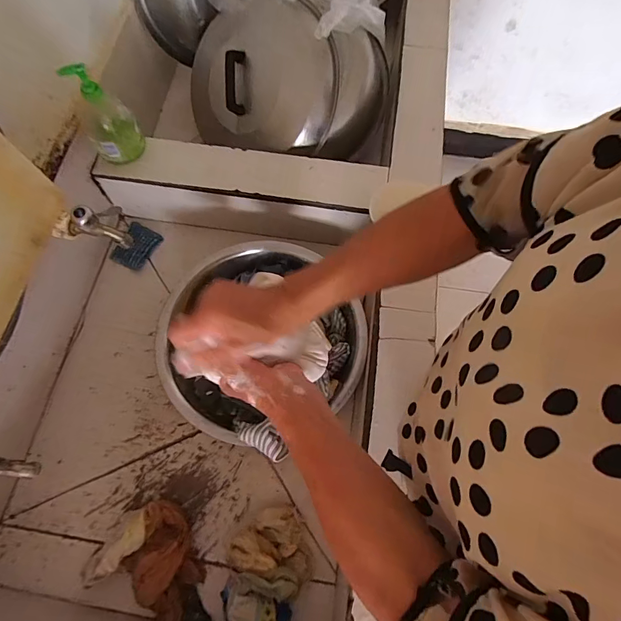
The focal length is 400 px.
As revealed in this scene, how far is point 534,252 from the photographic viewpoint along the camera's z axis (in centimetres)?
25.1

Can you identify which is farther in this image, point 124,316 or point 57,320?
point 124,316

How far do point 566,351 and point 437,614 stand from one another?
7.12 inches

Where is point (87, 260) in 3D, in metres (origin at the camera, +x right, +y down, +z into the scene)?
(-0.420, -0.095, 0.740)

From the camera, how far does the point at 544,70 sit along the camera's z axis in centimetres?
133.9

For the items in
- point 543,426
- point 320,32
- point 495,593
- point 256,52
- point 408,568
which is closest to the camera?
point 543,426

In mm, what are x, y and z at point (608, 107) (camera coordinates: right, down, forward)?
(1046, -715, 1412)

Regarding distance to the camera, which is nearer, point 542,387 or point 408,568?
point 542,387

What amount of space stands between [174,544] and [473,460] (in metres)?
0.544

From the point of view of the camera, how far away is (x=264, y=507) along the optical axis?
0.651 m

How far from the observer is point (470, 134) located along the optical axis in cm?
155.3

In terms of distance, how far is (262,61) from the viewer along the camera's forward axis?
748 mm

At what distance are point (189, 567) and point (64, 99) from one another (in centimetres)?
77.4

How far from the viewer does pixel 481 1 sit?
1149mm

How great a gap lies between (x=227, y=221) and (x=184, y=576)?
64.6 centimetres

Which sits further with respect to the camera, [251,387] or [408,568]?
[251,387]

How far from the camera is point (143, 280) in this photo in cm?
79.4

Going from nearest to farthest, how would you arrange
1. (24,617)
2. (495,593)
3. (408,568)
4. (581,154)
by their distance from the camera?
(495,593) < (581,154) < (408,568) < (24,617)

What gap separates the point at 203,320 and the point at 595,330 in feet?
0.907

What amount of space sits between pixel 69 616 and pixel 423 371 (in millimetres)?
618

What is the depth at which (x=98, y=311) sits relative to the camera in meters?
0.773

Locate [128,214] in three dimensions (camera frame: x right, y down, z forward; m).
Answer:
(-0.387, -0.204, 0.835)

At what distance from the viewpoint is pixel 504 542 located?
19.9 cm
